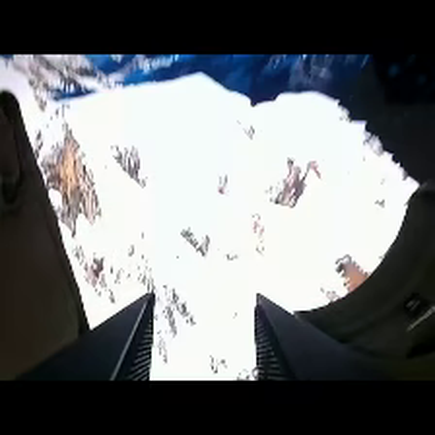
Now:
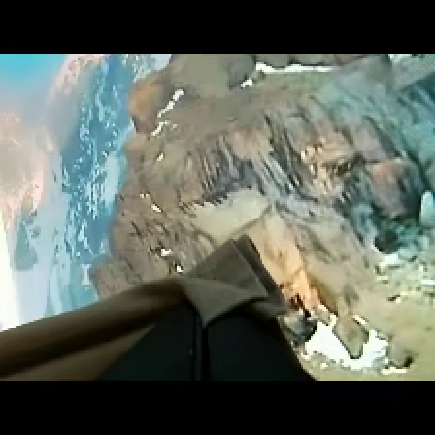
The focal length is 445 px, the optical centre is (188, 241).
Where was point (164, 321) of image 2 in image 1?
on the gripper
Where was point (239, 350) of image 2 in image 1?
on the gripper
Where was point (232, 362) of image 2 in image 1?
on the gripper
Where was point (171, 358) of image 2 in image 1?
on the gripper
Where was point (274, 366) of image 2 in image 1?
on the gripper
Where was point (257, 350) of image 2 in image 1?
on the gripper
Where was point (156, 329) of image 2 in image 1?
on the gripper
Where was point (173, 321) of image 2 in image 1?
on the gripper
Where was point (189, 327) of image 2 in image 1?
on the gripper
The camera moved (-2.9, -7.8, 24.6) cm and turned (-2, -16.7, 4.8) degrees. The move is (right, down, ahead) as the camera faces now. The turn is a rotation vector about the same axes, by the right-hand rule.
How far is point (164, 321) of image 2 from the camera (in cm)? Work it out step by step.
Same point in image 1: it moves with the camera, so can't triangulate
Estimated depth ≈ 13.7 cm
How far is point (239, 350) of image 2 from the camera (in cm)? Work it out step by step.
Same point in image 1: it moves with the camera, so can't triangulate
Estimated depth ≈ 11.7 cm
